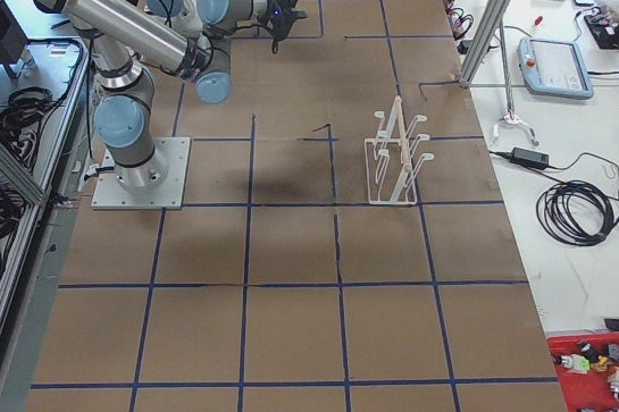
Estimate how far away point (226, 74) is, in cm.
93.1
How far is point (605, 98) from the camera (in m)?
1.47
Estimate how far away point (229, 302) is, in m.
1.04
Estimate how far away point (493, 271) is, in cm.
106.5
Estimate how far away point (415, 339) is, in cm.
98.7
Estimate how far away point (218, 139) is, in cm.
129.8
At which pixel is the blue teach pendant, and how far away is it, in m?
(550, 67), 1.513 m
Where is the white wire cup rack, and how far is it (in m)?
(398, 177), 1.073 m
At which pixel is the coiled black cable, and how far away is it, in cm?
(574, 212), 121.6 cm
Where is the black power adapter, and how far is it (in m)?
(518, 153), 1.333 m
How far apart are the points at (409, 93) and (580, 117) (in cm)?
60.3
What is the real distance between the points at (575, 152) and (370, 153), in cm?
68.3
